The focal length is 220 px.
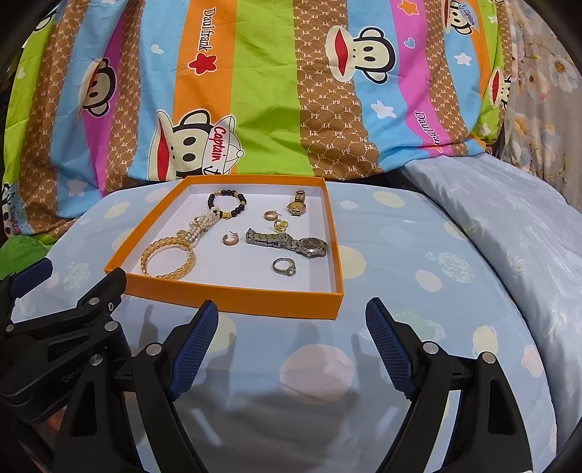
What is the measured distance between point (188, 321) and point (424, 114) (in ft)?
2.21

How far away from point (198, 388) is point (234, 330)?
52 mm

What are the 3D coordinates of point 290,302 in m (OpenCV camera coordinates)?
(-0.001, 0.040, 0.153)

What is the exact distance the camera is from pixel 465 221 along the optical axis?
0.25 m

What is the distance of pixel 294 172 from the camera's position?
42.4 cm

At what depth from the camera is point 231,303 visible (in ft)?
0.52

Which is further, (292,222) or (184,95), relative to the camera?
(184,95)

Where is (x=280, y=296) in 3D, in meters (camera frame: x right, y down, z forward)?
(-0.008, 0.035, 0.149)

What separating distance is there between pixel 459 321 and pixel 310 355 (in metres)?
0.14

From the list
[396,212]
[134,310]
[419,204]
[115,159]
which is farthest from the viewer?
[115,159]

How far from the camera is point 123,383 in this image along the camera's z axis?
0.178ft

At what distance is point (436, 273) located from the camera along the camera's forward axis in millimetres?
201

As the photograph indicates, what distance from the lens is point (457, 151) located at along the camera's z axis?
453 mm

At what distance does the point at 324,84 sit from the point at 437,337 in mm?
523

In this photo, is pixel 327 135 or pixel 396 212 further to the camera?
pixel 327 135

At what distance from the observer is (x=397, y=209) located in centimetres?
30.4

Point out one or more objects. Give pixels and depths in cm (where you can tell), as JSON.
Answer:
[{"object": "striped cartoon blanket", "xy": [265, 91], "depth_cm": 39.9}, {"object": "silver ring", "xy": [284, 268]}, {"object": "orange box", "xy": [232, 291], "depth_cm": 14.8}, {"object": "small gold watch", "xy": [297, 204], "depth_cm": 28.9}, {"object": "gold bangle", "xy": [167, 259]}, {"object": "black bead bracelet", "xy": [227, 200]}]

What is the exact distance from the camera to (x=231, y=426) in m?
0.10
